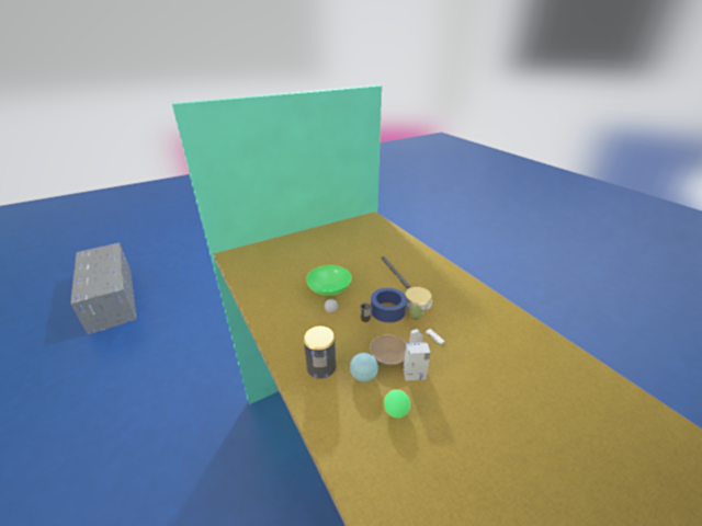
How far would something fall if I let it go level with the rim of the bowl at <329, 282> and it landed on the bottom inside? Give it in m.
0.045
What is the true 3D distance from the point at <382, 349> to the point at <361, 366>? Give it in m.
0.132
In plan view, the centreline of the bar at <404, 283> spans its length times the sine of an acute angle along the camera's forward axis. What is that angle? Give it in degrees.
69
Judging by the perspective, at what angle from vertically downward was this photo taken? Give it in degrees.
57
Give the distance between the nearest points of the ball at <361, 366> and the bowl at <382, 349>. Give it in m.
0.009
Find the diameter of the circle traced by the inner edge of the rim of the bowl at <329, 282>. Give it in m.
0.142
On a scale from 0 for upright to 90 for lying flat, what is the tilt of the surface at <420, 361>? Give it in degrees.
0
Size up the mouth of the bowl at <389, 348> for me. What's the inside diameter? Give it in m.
0.096
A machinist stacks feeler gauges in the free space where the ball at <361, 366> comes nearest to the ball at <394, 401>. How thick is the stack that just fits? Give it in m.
0.058
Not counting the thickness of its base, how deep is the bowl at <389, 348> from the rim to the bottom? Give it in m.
0.026
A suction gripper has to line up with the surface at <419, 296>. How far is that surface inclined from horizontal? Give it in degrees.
1
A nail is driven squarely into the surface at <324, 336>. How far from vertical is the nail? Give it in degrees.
0
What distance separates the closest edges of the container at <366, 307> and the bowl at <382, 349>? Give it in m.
0.090
